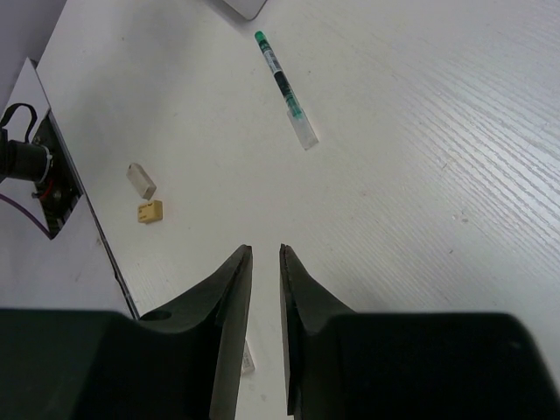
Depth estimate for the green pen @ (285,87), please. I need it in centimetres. 32.2 cm
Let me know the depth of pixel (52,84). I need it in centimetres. 64.1 cm
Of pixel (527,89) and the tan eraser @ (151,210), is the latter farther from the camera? yes
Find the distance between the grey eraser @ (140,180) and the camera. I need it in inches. 17.1 in
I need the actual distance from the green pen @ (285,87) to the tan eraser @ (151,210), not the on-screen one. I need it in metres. 0.214 m
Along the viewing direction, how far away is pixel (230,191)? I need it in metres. 0.357 m
